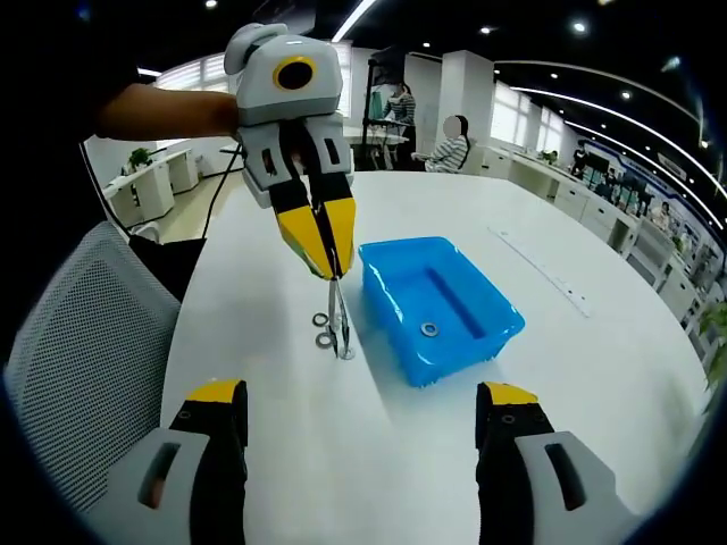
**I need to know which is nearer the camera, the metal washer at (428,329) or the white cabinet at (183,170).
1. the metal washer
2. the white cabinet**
1. the metal washer

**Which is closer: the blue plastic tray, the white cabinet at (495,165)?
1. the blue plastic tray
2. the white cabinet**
1. the blue plastic tray

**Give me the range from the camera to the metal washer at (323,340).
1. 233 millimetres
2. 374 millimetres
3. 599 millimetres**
1. 233 millimetres

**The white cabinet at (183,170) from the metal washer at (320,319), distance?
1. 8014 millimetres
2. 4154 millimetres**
2. 4154 millimetres

